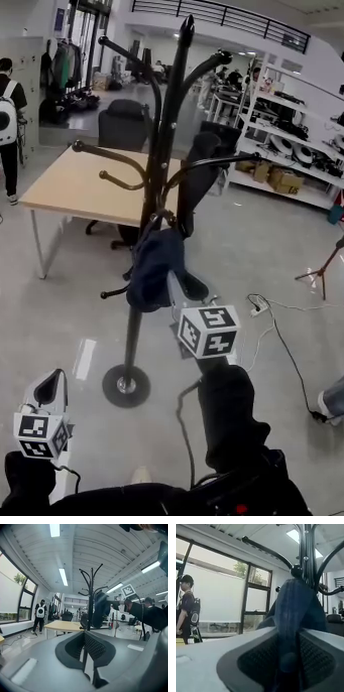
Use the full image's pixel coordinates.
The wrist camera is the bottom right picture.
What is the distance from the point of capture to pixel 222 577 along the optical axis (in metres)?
2.85

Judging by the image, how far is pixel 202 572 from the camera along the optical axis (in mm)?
2541

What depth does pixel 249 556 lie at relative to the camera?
2787 mm

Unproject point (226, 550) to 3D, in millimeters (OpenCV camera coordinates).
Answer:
(-946, -1403, 2494)

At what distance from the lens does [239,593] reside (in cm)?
317.7

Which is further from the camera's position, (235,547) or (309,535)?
(235,547)

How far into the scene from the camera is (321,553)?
5.976 feet

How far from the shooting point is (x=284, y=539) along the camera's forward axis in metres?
2.05

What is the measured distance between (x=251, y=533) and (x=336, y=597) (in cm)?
557.9

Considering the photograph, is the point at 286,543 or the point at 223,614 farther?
the point at 223,614

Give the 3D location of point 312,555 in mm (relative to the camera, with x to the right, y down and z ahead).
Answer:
(139, -139, 234)

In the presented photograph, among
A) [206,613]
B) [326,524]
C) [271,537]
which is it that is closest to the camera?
[326,524]

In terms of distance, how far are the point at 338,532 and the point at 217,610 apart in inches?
135.56

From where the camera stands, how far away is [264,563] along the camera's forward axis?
316.8cm

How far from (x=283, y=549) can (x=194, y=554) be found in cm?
232.5

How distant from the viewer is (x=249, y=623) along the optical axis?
338.4 centimetres

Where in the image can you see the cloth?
(293, 605)

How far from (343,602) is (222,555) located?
245.76 inches
